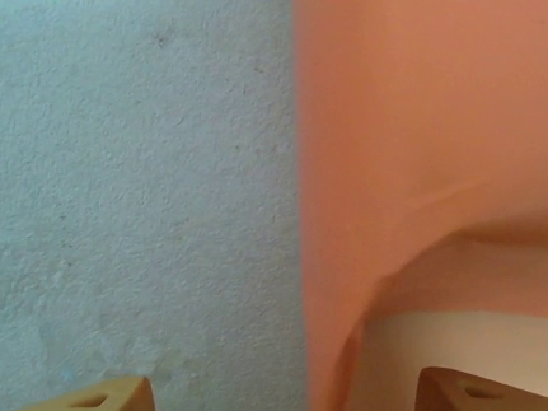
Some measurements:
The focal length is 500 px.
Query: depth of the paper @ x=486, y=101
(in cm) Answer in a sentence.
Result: The paper @ x=486, y=101 has a depth from the camera of 12 cm.
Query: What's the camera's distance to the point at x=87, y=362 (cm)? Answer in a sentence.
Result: Seen from the camera, the point at x=87, y=362 lies at a depth of 11 cm.
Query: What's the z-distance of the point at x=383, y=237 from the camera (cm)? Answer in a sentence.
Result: Along the camera's viewing axis, the point at x=383, y=237 is 11 cm out.
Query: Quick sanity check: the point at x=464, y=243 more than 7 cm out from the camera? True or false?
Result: True
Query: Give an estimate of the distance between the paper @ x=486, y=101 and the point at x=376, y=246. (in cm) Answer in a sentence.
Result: The distance of the paper @ x=486, y=101 from the point at x=376, y=246 is about 4 cm.
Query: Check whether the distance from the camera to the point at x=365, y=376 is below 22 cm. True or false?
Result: True
